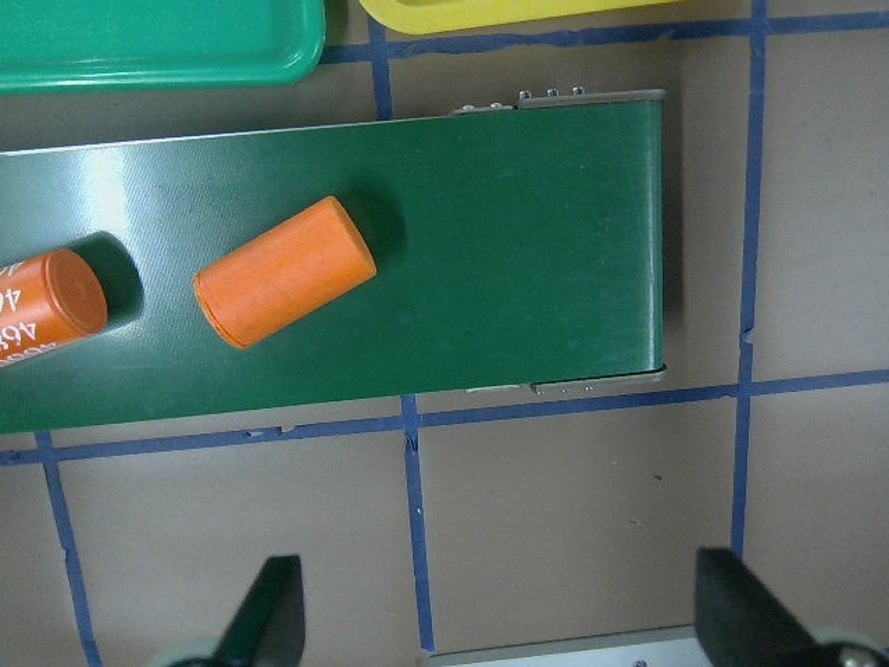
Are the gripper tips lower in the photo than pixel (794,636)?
No.
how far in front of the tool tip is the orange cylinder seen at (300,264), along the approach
It's 7in.
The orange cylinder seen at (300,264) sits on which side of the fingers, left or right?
I'd say left.
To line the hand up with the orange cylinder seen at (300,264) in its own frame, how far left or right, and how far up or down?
Shift 3in to the left and 3in up.
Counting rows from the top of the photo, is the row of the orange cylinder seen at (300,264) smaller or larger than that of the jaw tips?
The row number is smaller for the orange cylinder seen at (300,264).
